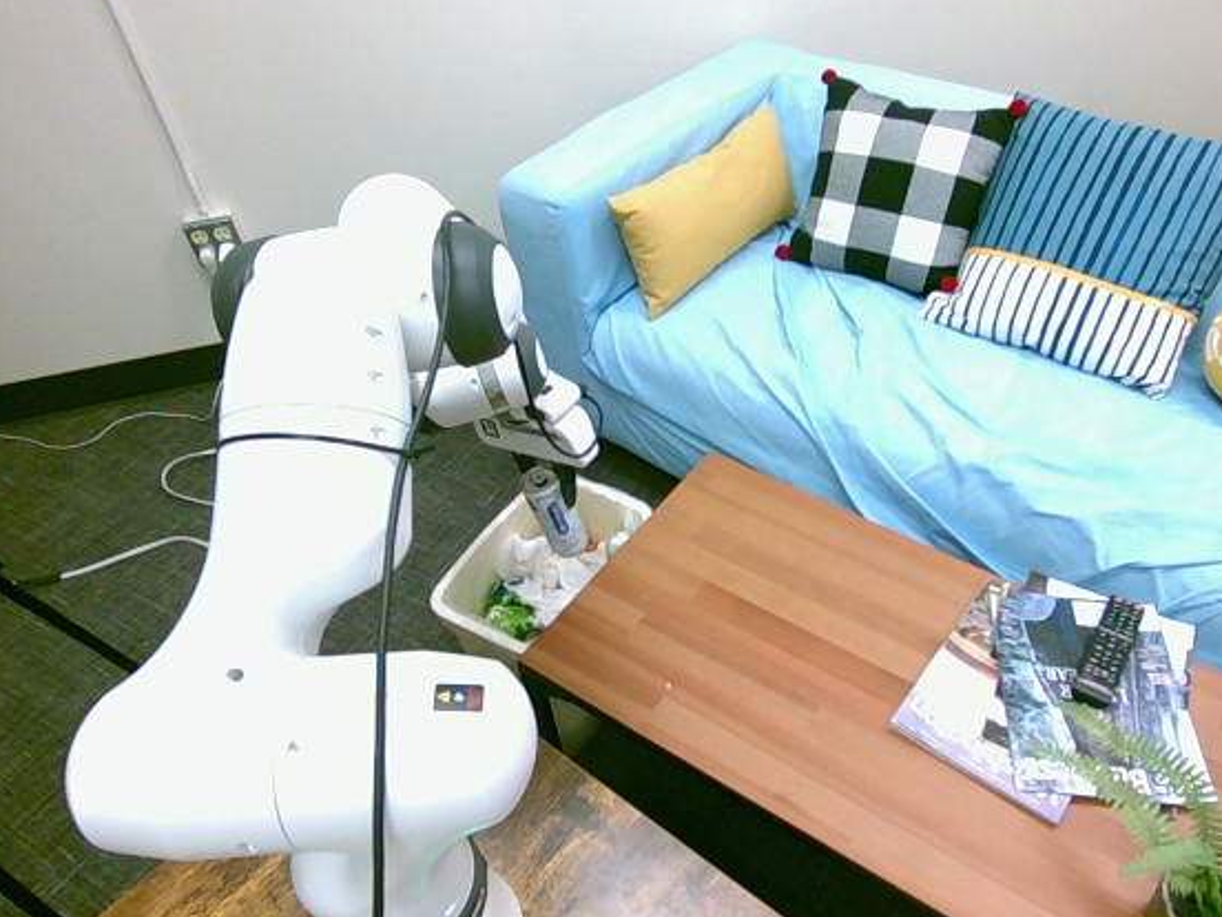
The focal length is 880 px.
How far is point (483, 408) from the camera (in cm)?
102.7
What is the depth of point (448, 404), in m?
1.007
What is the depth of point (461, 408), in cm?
101.6
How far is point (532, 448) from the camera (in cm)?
120.7
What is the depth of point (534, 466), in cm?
126.4
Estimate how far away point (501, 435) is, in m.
1.228
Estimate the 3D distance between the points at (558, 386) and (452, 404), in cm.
17.2
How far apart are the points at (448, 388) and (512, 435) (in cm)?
21.6
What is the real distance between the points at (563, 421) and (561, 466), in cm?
10.3
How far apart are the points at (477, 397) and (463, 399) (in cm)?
1.5
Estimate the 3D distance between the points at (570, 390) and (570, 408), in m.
0.024
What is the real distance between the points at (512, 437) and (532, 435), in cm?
4.4
